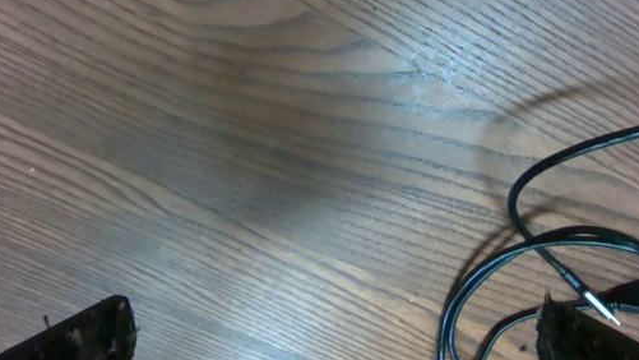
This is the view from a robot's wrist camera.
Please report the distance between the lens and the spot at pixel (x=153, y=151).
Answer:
Approx. 0.233 m
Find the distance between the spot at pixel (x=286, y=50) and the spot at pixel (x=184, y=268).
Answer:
Approx. 0.142 m
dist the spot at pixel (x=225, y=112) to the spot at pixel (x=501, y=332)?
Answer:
Approx. 0.219 m
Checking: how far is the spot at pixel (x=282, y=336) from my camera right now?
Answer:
Approx. 0.267 m
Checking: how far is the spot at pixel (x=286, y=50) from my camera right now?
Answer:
Approx. 0.215 m
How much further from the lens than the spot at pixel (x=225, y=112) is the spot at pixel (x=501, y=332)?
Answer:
Approx. 0.037 m
